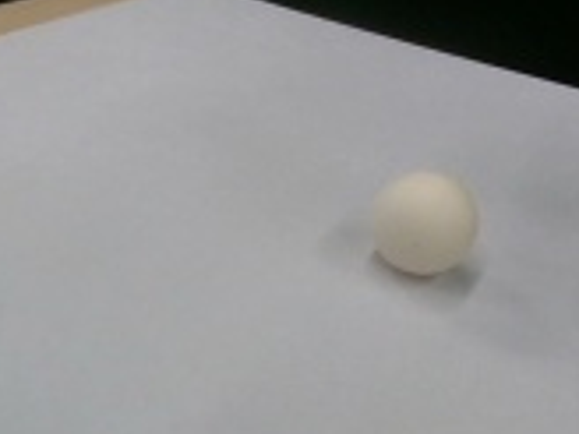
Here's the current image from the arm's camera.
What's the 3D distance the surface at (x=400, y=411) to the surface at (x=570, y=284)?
Close to 11.5cm.

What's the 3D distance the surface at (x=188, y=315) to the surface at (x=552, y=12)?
Close to 74.4cm.

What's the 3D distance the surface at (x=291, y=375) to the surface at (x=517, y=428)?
Close to 7.2cm.

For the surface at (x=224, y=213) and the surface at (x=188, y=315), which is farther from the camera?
I think the surface at (x=224, y=213).

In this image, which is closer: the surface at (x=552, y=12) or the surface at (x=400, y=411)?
That's the surface at (x=400, y=411).

